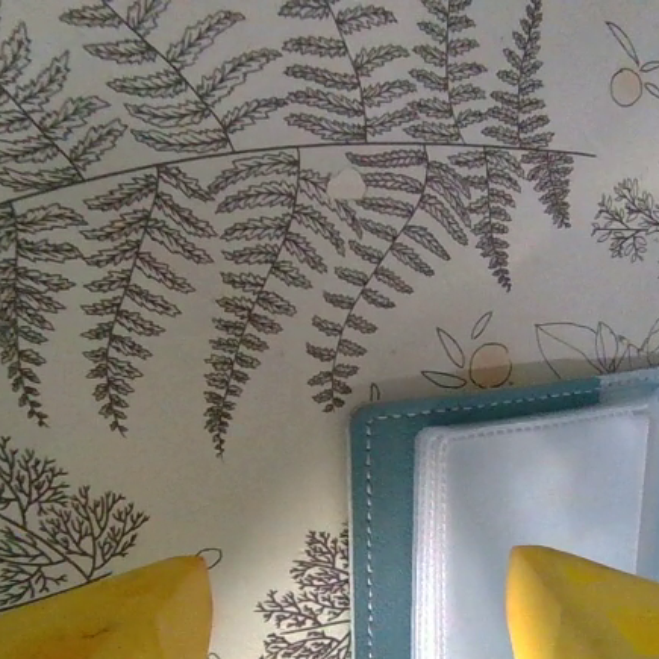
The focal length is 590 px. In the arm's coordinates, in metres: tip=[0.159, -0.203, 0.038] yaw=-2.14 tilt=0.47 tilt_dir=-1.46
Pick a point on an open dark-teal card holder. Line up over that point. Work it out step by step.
Open dark-teal card holder: at (381, 514)
Where the gripper would land: (308, 517)
Gap right in the image ≈ 0.014 m
Gap up in the image ≈ -0.001 m
Image right, in the arm's axes = (cos(yaw), sin(yaw)) = (cos(-2.14), sin(-2.14)) = (-0.539, -0.842)
Image up, in the arm's axes = (-sin(yaw), cos(yaw)) = (0.842, -0.539)
Move = gap right · image right + gap up · image up = 0.014 · (-0.539, -0.842) + (-0.001) · (0.842, -0.539) = (-0.008, -0.011) m
Goal = tip + move = (0.159, -0.203) + (-0.008, -0.011) = (0.151, -0.214) m
Length of the move = √((-0.008)² + (-0.011)²) = 0.014 m
Lined up already (within 0.02 m)? 0.014 < 0.02, so yes
